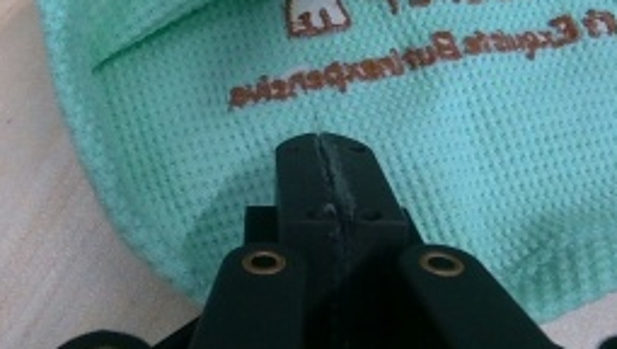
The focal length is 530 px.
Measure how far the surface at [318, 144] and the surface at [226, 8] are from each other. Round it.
roughly 0.03 m

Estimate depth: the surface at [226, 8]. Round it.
roughly 0.10 m

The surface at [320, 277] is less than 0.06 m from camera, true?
no

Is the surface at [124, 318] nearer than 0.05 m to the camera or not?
no

